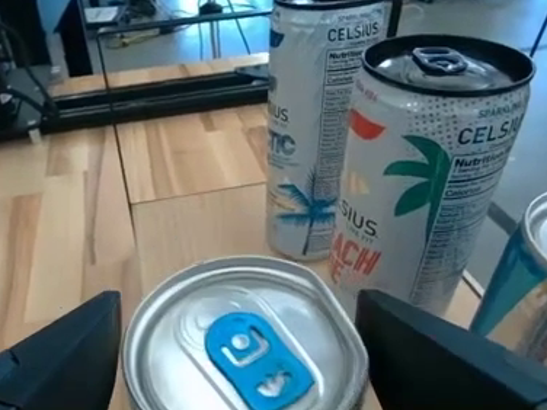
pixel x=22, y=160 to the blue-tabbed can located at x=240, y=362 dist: 50.0 cm
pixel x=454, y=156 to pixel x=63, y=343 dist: 13.7 cm
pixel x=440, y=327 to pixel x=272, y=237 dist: 24.2 cm
